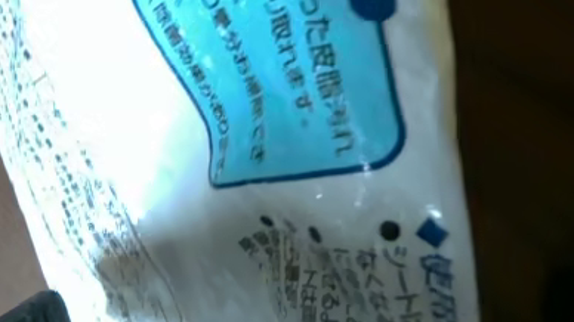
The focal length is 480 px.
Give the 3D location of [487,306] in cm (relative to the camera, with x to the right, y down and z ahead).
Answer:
(4.3, 3.1, 10.4)

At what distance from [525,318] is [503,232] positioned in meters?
0.019

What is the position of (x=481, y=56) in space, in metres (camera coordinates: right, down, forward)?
(0.038, -0.021, 0.094)

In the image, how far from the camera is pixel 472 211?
10.1 centimetres

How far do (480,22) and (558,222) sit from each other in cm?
4.2

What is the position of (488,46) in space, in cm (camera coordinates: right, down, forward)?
(3.9, -2.2, 9.3)

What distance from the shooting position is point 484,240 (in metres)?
0.101

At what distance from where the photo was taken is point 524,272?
0.325ft

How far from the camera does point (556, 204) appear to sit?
0.093 meters

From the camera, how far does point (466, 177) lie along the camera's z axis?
0.100 meters

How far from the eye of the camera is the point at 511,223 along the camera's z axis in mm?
98

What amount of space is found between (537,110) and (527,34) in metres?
0.014

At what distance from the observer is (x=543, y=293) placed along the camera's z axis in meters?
0.096

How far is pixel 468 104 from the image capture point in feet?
0.318

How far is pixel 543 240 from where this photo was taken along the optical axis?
96 millimetres
